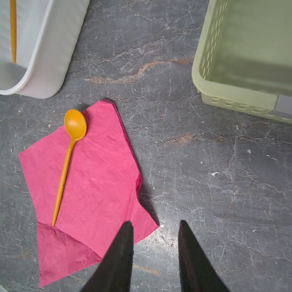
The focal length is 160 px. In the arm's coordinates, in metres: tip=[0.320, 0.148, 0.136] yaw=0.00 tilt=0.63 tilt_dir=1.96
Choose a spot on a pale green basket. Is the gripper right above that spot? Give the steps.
Pale green basket: pixel (229, 63)
Where the gripper would land: (179, 191)
Error right in the image ≈ 0.067 m
Error up in the image ≈ 0.151 m
Image right, in the arm's axes = (cos(yaw), sin(yaw)) = (cos(0.00), sin(0.00)) = (1.000, 0.000)
Image up, in the arm's axes = (-sin(yaw), cos(yaw)) = (0.000, 1.000)
Move = error right × image right + error up × image up = 0.067 × (1.000, 0.000) + 0.151 × (0.000, 1.000) = (0.067, 0.151) m
New position = tip + move = (0.320, 0.148) + (0.067, 0.151) = (0.387, 0.299) m
Distance to move = √(0.067² + 0.151²) = 0.165 m
Lined up (within 0.02 m)? 0.165 ≥ 0.02, so no
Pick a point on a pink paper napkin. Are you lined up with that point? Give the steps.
Pink paper napkin: pixel (97, 177)
Where the gripper would land: (179, 191)
Error right in the image ≈ -0.121 m
Error up in the image ≈ 0.015 m
Image right, in the arm's axes = (cos(yaw), sin(yaw)) = (cos(0.00), sin(0.00)) = (1.000, 0.000)
Image up, in the arm's axes = (-sin(yaw), cos(yaw)) = (0.000, 1.000)
Move = error right × image right + error up × image up = -0.121 × (1.000, 0.000) + 0.015 × (0.000, 1.000) = (-0.121, 0.015) m
New position = tip + move = (0.320, 0.148) + (-0.121, 0.015) = (0.199, 0.163) m
Distance to move = √((-0.121)² + 0.015²) = 0.122 m
Lined up (within 0.02 m)? 0.122 ≥ 0.02, so no
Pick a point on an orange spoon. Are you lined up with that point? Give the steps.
Orange spoon: pixel (69, 156)
Where the gripper would land: (179, 191)
Error right in the image ≈ -0.169 m
Error up in the image ≈ 0.044 m
Image right, in the arm's axes = (cos(yaw), sin(yaw)) = (cos(0.00), sin(0.00)) = (1.000, 0.000)
Image up, in the arm's axes = (-sin(yaw), cos(yaw)) = (0.000, 1.000)
Move = error right × image right + error up × image up = -0.169 × (1.000, 0.000) + 0.044 × (0.000, 1.000) = (-0.169, 0.044) m
New position = tip + move = (0.320, 0.148) + (-0.169, 0.044) = (0.151, 0.192) m
Distance to move = √((-0.169)² + 0.044²) = 0.175 m
Lined up (within 0.02 m)? 0.175 ≥ 0.02, so no
